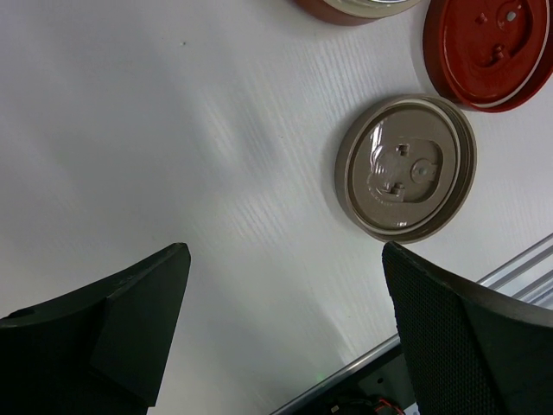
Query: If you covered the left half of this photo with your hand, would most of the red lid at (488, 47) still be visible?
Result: yes
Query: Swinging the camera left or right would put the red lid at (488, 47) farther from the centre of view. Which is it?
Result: left
